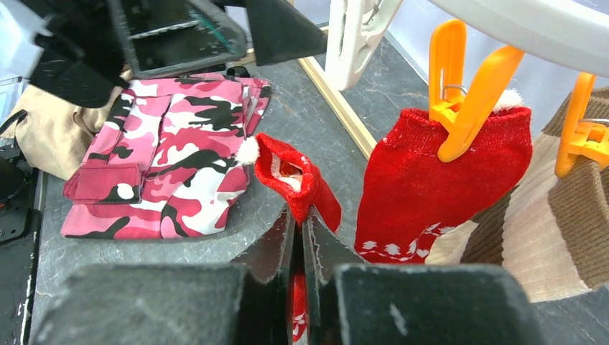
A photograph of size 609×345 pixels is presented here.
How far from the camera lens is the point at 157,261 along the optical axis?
17.01 inches

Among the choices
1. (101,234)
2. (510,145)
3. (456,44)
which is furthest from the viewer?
(101,234)

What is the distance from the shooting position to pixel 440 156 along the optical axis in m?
0.141

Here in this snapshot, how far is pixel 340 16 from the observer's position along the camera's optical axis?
118 mm

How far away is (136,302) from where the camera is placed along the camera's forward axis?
0.032 m

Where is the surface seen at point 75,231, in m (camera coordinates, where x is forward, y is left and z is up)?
(0.437, 0.323, -0.083)

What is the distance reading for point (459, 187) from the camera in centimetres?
16.2

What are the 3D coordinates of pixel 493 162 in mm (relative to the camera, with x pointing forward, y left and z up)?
(146, -90, 5)

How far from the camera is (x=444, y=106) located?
5.01 inches

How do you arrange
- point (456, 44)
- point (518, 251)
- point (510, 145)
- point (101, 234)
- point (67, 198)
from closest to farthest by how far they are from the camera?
point (456, 44) → point (510, 145) → point (518, 251) → point (101, 234) → point (67, 198)

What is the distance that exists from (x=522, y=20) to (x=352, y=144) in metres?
0.450

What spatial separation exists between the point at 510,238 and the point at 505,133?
7.1 centimetres

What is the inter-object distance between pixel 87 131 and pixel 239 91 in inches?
10.34

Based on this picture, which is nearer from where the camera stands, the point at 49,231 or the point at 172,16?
the point at 172,16

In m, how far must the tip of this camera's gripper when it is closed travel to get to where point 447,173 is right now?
0.075

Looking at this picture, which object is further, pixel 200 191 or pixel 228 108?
pixel 228 108

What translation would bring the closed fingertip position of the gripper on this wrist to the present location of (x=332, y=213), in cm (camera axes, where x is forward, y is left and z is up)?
(0.1, -1.6, -0.2)

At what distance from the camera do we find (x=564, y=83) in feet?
1.304

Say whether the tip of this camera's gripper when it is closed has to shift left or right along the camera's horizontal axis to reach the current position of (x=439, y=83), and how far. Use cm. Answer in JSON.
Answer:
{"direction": "right", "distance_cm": 5.6}

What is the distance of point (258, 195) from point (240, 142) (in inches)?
4.02

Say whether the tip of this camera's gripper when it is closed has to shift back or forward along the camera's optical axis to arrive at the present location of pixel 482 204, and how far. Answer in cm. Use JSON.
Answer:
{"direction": "forward", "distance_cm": 2.7}

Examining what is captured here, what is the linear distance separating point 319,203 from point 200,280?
0.335ft

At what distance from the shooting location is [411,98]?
1.920ft

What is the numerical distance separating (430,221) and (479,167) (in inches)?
2.13

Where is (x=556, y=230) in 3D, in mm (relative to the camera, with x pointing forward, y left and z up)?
(144, -119, -27)

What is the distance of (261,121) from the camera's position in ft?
1.860

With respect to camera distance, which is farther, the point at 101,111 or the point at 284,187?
the point at 101,111
